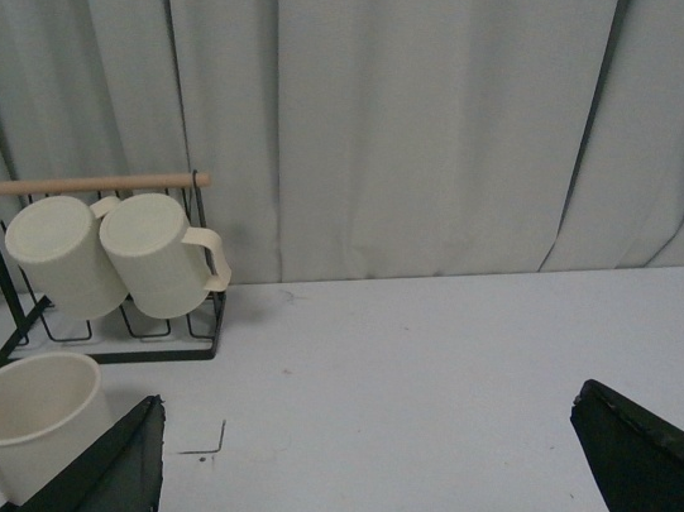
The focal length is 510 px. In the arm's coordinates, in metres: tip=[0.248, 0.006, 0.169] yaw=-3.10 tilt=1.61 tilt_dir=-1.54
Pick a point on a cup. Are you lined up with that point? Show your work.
Cup: at (38, 411)
Going straight down, the gripper lands: below the picture
Gap right in the picture ≈ -0.232 m
Gap up in the picture ≈ 0.234 m
Picture right, in the arm's axes = (cos(yaw), sin(yaw)) = (cos(-3.10), sin(-3.10)) = (-0.999, -0.042)
Picture up, in the arm's axes = (-sin(yaw), cos(yaw)) = (0.042, -0.999)
Move = gap right × picture right + gap up × picture up = -0.232 × (-0.999, -0.042) + 0.234 × (0.042, -0.999) = (0.242, -0.224) m
New position = tip + move = (0.248, 0.006) + (0.242, -0.224) = (0.490, -0.218) m
Length of the move = √(0.242² + (-0.224)²) = 0.330 m
Lined up (within 0.02 m)? 0.330 ≥ 0.02, so no
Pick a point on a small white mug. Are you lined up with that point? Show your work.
Small white mug: at (52, 235)
Going straight down, the gripper lands: below the picture
Gap right in the picture ≈ -0.228 m
Gap up in the picture ≈ 0.320 m
Picture right, in the arm's axes = (cos(yaw), sin(yaw)) = (cos(-3.10), sin(-3.10)) = (-0.999, -0.042)
Picture up, in the arm's axes = (-sin(yaw), cos(yaw)) = (0.042, -0.999)
Move = gap right × picture right + gap up × picture up = -0.228 × (-0.999, -0.042) + 0.320 × (0.042, -0.999) = (0.241, -0.310) m
New position = tip + move = (0.248, 0.006) + (0.241, -0.310) = (0.489, -0.304) m
Length of the move = √(0.241² + (-0.310)²) = 0.393 m
Lined up (within 0.02 m)? 0.393 ≥ 0.02, so no
